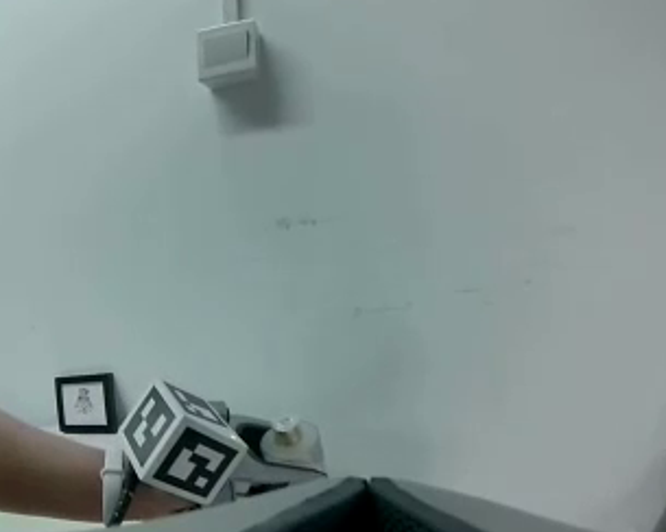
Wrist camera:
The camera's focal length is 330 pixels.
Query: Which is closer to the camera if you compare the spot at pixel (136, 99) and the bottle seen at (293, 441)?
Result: bottle seen at (293, 441)
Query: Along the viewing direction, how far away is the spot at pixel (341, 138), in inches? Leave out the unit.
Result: 19.5
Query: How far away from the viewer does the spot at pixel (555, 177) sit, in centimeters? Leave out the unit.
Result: 48.4
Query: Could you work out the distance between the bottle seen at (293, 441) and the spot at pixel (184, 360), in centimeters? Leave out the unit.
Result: 31.3
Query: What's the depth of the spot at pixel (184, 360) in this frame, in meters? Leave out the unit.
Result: 0.541
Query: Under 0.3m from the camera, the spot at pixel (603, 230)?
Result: No.
